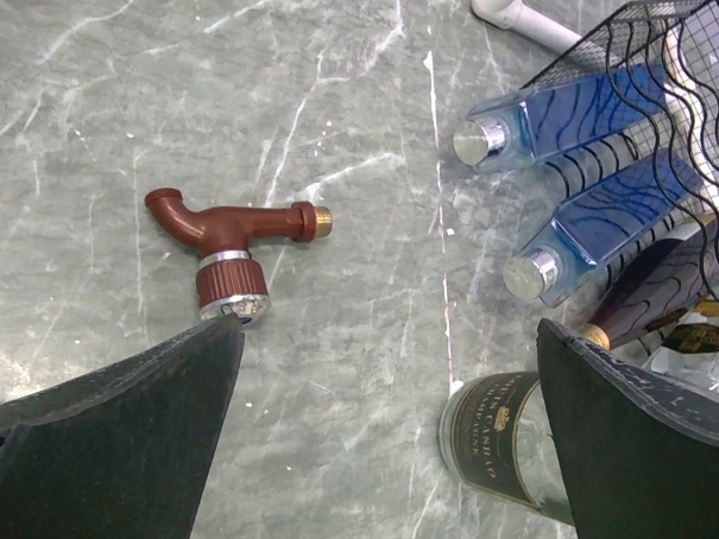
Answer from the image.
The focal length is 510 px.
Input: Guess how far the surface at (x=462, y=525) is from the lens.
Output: 35.0 centimeters
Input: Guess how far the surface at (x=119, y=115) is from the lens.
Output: 31.7 centimeters
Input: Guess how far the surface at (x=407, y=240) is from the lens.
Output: 39.5 centimeters
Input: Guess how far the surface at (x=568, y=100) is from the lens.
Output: 41.7 centimeters
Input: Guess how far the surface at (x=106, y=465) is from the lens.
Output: 8.9 centimeters
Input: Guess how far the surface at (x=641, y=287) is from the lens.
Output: 43.9 centimeters
